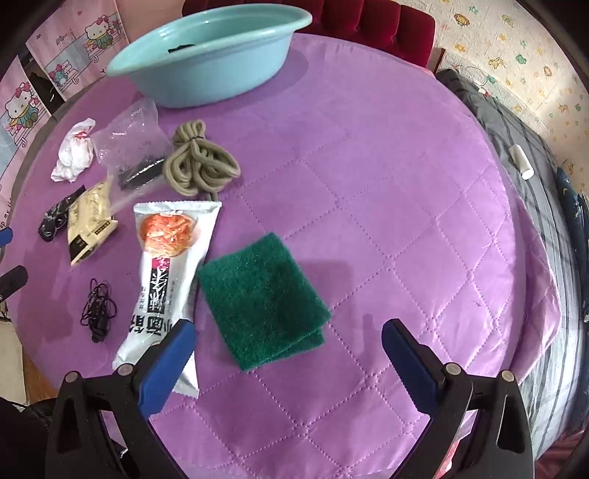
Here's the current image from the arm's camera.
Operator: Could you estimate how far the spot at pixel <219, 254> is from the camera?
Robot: 16.1 centimeters.
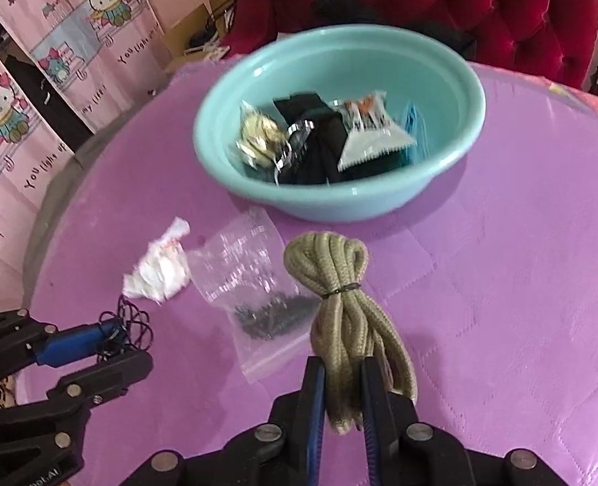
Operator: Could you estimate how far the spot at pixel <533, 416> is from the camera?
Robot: 18.9 centimeters.
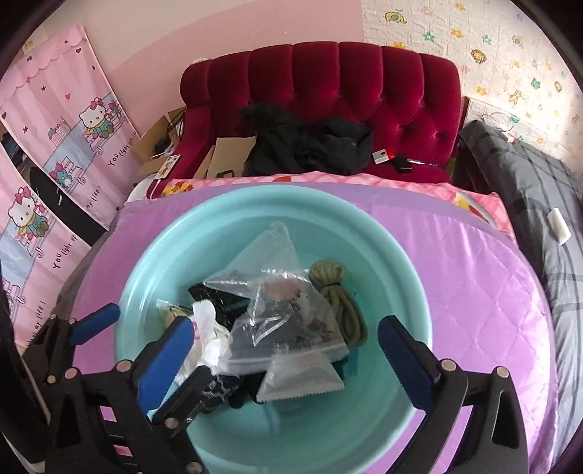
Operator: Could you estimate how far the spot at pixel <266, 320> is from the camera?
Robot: 17.3 centimeters.
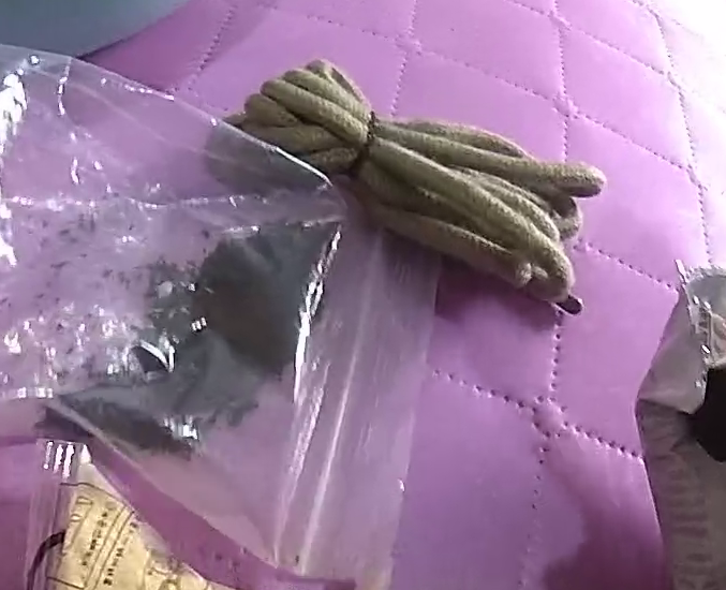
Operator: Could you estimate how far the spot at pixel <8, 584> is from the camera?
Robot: 10.7 centimeters.
